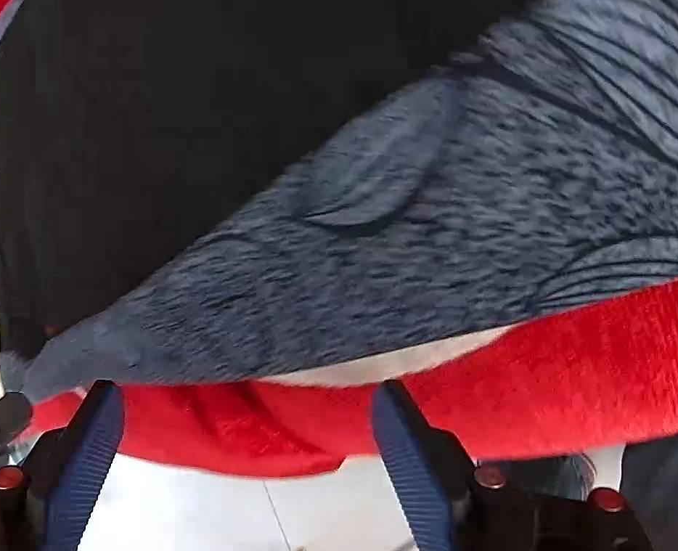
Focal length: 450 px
Pixel (252, 366) lies at roughly one hundred thirty-two millimetres from the camera.
In camera coordinates, pixel (242, 242) has a depth of one hundred eleven millimetres.
Pixel (25, 345) appears at a camera distance of two hundred thirty-seven millimetres.
The camera depth at pixel (512, 401) is one hundred twenty millimetres.
